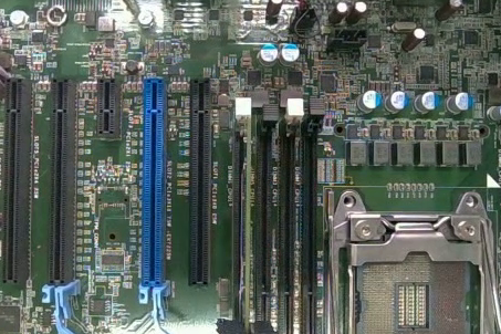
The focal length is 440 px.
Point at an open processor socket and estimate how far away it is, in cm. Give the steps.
Location: (413, 294)
Endpoints: (326, 301), (499, 303)
Span in pixels = sqrt((499 - 326)**2 + (303 - 301)**2) = 173 px
True span ~ 7.9 cm
Depth = focal length * true span / span in pixels = 440 * 7.9 / 173 = 20.1 cm
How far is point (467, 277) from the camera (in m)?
0.20
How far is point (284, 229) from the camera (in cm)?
19.9
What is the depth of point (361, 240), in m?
0.20
